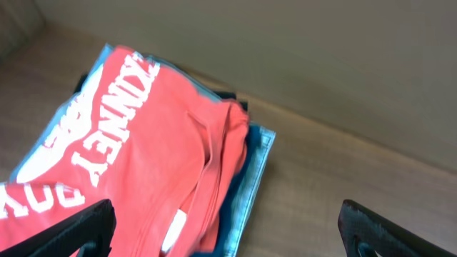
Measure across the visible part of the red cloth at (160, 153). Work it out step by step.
Physical size ≈ 21.1 cm
Edges: (40, 147), (244, 158)
Size in pixels = √((244 - 40)² + (158 - 147)²) = 204 px
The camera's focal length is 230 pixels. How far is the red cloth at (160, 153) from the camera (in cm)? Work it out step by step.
Depth = focal length × physical size / size in pixels = 230 × 21.1 / 204 = 23.8 cm
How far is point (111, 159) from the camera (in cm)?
22.6
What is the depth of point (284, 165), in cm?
38.9
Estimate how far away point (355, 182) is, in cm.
39.2
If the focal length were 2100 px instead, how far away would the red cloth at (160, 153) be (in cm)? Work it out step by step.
Depth = focal length × physical size / size in pixels = 2100 × 21.1 / 204 = 217.2 cm
